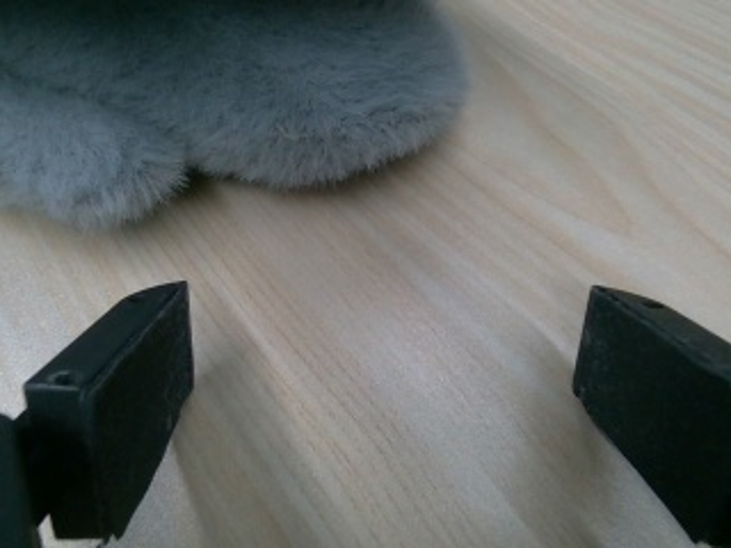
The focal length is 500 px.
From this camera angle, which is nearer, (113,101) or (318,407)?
(318,407)

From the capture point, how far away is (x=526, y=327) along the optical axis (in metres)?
0.112

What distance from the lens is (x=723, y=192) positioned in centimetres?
13.3

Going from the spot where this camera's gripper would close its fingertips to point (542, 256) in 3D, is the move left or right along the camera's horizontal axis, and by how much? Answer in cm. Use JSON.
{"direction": "right", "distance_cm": 4.0}

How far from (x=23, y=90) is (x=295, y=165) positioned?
70 millimetres

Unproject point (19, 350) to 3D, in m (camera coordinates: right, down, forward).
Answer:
(-0.075, 0.017, 0.102)

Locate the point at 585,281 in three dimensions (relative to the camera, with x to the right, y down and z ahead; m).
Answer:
(0.051, 0.002, 0.118)

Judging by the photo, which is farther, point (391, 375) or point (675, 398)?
point (391, 375)

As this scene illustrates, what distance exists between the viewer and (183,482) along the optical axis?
9.2 centimetres

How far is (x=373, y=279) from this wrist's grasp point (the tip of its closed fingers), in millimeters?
6

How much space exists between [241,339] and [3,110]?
80 millimetres

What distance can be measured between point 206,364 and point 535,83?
123mm

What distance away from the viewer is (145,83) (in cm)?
12.3

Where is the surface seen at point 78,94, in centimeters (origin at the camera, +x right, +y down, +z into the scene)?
(-7.2, -4.5, 12.0)

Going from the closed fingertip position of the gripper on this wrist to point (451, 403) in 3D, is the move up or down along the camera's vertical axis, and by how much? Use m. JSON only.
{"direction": "down", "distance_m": 0.020}

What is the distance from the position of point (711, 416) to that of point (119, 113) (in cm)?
12.9

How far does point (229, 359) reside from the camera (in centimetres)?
10.4

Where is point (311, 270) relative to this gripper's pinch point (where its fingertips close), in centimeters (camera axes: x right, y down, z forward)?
(-1.4, -0.7, 0.3)

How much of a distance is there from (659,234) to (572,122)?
4.0 cm

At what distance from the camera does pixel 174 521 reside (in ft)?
0.290

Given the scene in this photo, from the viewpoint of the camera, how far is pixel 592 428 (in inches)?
4.00

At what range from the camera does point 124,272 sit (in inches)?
4.45

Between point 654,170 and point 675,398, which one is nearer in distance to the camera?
point 675,398

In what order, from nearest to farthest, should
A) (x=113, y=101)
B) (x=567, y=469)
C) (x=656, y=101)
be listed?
(x=567, y=469), (x=113, y=101), (x=656, y=101)

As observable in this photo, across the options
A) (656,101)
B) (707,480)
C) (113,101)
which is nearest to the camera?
(707,480)

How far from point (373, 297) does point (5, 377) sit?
0.264ft

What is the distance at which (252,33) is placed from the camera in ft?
0.443
